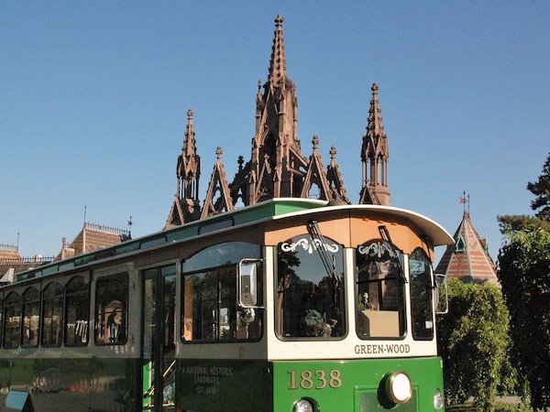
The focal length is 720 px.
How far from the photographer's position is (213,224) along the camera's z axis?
818cm

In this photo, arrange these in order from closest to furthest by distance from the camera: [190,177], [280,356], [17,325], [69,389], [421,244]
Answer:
1. [280,356]
2. [421,244]
3. [69,389]
4. [17,325]
5. [190,177]

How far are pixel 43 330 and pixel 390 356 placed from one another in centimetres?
696

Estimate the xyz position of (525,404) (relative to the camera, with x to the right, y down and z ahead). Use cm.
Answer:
(587, 465, 1683)

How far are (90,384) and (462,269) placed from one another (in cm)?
3545

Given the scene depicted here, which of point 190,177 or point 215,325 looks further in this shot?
point 190,177

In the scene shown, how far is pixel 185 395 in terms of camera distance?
26.2ft

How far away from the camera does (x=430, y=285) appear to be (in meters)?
8.38

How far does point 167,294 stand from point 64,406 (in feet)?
12.3

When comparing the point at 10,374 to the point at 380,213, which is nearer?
the point at 380,213

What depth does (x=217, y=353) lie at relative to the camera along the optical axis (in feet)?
24.8

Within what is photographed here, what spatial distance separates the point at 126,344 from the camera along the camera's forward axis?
9.33 meters

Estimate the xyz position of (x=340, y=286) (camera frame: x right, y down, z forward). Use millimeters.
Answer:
(670, 819, 7344)

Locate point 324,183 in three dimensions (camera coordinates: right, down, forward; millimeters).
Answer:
(2937, -1320, 42250)

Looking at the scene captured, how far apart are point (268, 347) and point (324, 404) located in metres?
0.78

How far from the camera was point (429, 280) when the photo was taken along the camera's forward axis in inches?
330

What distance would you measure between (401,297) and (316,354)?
4.37 feet

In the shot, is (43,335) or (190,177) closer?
(43,335)

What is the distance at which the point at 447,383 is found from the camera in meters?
17.4

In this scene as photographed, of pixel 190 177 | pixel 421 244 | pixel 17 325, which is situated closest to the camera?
pixel 421 244

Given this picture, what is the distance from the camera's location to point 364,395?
7242 mm

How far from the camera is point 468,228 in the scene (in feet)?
149

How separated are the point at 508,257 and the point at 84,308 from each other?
7332 mm
